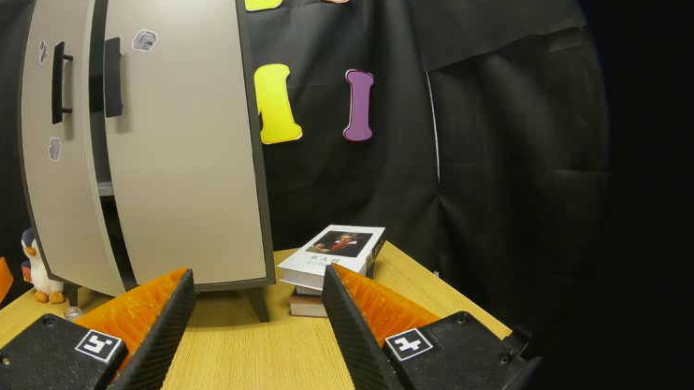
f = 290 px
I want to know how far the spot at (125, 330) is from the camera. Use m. 0.068 meters
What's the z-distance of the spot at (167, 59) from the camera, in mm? 277 millimeters
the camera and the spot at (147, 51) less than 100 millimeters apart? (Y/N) N
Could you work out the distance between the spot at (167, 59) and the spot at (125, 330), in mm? 371 millimeters
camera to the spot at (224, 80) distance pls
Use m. 0.319 meters
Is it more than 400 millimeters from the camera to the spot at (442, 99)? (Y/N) Y
